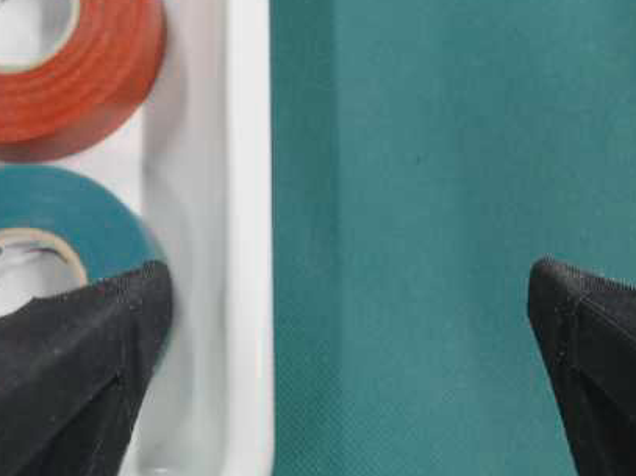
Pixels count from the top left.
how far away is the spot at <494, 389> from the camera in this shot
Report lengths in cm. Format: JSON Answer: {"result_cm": 25.0}
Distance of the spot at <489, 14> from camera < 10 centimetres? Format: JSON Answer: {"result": false}
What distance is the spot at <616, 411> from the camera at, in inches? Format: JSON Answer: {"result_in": 5.4}
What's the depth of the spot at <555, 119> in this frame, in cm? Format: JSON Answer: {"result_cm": 26.7}
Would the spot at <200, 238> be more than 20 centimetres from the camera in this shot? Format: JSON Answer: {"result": true}
